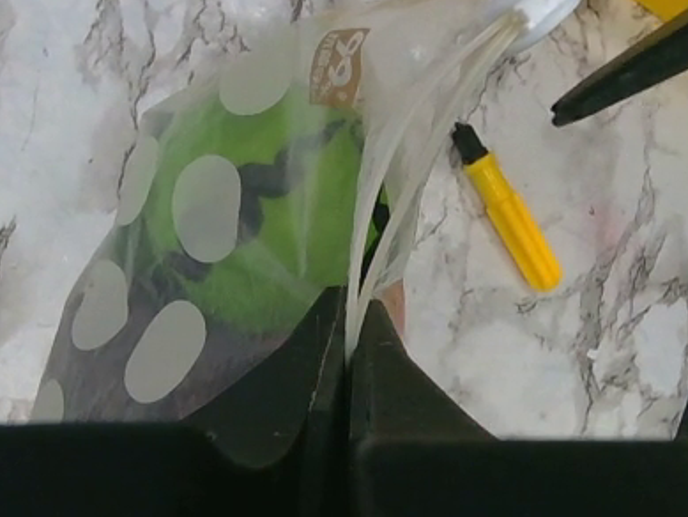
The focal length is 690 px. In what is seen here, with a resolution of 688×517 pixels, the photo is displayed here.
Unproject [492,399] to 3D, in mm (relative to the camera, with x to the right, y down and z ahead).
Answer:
(81, 76, 376)

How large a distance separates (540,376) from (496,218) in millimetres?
93

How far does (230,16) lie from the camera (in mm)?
344

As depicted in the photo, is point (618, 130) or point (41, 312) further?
point (618, 130)

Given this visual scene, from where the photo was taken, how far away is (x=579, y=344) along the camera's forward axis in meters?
0.390

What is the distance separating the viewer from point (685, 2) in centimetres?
37.4

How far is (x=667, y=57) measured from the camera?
0.129 m

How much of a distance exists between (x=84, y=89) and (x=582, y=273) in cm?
28.1

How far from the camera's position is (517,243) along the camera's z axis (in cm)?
36.7

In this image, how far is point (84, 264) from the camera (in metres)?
0.327

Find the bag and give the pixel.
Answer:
[234, 177]

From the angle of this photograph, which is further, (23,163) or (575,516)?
(23,163)

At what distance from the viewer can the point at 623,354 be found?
1.303ft

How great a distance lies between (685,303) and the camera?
40.9 cm

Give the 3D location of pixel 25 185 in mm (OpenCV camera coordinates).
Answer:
(-145, -34, 321)

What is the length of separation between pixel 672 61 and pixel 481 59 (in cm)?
4.5

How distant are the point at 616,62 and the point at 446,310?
242 mm

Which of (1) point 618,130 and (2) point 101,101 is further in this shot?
(1) point 618,130
